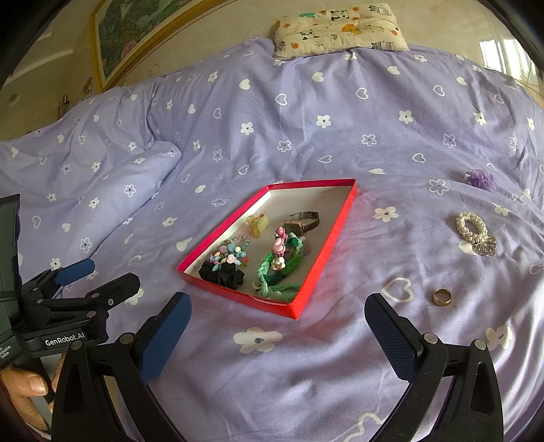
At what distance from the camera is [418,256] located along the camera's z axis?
0.219 m

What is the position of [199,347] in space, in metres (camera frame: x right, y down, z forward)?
(-0.076, 0.113, 0.176)

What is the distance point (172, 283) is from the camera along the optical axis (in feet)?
0.989

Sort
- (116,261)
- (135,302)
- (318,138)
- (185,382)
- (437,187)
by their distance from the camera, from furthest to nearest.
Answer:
(318,138) > (116,261) > (437,187) > (135,302) > (185,382)

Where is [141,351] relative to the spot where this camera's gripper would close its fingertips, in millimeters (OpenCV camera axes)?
(-49, 5, -75)

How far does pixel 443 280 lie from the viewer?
0.179 metres

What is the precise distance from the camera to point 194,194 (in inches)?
22.68

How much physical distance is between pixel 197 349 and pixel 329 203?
0.314 meters

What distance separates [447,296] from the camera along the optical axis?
0.520 feet

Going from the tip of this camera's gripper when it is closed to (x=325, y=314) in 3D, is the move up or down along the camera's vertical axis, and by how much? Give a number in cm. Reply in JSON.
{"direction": "down", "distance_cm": 4.5}

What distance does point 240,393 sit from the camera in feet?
0.418

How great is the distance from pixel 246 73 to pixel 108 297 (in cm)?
69.6

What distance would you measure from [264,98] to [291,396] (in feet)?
2.253

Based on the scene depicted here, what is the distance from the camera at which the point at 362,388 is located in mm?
115

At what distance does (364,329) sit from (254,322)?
0.113 m

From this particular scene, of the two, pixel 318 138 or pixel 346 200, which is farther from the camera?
pixel 318 138

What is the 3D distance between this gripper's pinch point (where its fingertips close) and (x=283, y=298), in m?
0.083

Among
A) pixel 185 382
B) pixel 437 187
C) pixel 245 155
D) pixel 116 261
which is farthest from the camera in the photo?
pixel 245 155

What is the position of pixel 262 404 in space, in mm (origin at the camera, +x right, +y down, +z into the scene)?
(-11, 128, 118)

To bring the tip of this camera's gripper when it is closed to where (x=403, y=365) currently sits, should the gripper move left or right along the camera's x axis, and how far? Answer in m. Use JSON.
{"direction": "right", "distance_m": 0.050}

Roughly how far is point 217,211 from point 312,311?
1.103 ft

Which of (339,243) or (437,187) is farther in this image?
(437,187)

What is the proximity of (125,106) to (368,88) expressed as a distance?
3.334 feet

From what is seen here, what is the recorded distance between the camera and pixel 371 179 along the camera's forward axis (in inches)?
15.14

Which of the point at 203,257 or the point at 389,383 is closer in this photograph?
the point at 389,383

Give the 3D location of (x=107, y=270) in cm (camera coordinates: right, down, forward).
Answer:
(-40.0, 8.8, 37.3)

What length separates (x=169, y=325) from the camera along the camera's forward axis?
0.075m
